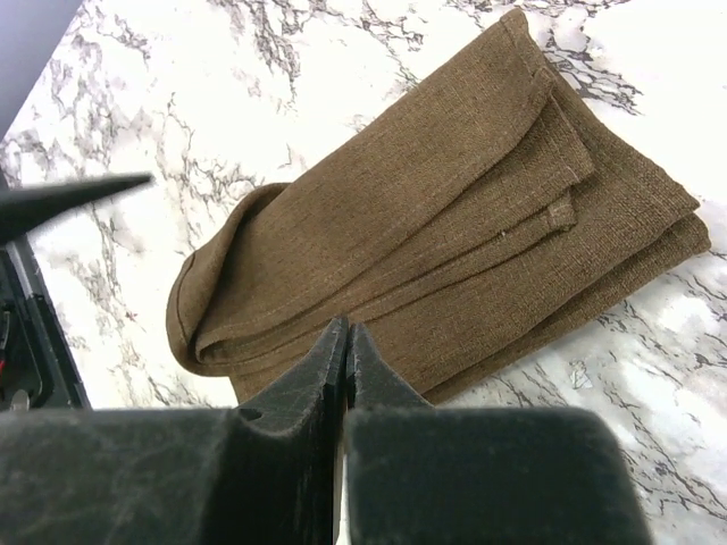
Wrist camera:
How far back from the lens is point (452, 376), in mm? About 193 mm.
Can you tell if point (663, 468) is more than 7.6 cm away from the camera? yes
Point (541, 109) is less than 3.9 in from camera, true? no
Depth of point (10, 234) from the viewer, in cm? I'd say 13.3 cm.
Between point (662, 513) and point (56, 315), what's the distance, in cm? My estimate is 46.4 cm.
